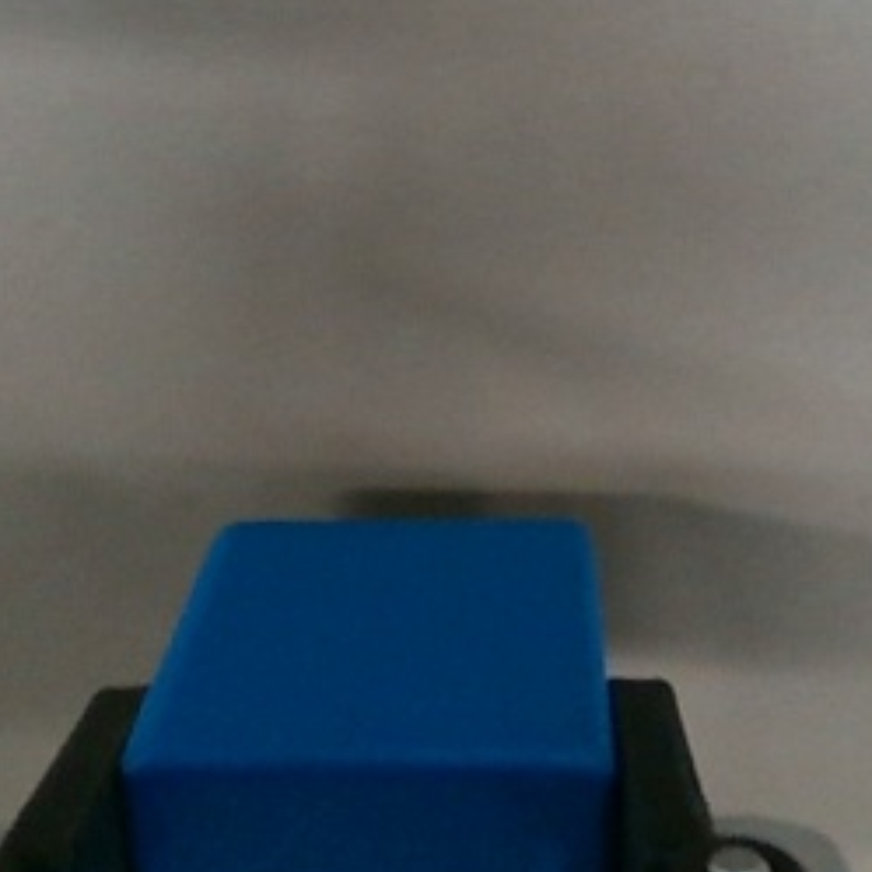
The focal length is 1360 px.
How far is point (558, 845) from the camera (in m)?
0.133
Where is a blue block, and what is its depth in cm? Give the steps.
Location: (372, 768)
Endpoints: (127, 803), (611, 803)
Span in pixels = 611 - 127 = 484 px
True span ≈ 4.7 cm
Distance = focal length * true span / span in pixels = 1360 * 4.7 / 484 = 13.2 cm
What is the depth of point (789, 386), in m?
0.177
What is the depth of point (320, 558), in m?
0.166
